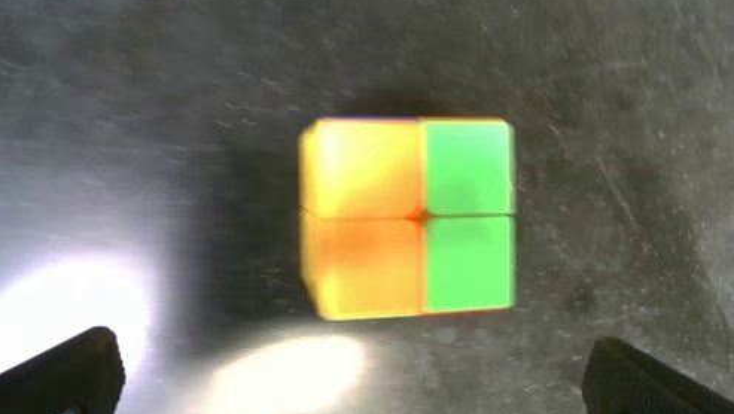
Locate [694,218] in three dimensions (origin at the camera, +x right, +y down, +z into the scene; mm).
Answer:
(133, 4, 201)

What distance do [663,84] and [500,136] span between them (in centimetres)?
11.2

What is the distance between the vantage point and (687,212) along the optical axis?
200 mm

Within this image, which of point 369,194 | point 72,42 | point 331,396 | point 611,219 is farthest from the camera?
point 611,219

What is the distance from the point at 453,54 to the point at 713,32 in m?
0.12

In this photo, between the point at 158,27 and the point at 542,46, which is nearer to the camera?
the point at 158,27

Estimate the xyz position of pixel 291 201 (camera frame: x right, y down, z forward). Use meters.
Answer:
(-0.026, -0.002, 0.165)

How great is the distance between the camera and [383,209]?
0.399ft

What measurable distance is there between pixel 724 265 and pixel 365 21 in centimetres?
17.6

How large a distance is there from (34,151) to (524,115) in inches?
6.57

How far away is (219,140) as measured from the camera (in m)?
0.16

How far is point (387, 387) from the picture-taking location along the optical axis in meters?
0.17

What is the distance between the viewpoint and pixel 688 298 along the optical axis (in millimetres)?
201

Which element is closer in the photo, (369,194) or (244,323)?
(369,194)

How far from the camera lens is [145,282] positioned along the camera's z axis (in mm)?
156

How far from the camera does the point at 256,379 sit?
165 millimetres

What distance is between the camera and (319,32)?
16.5 centimetres
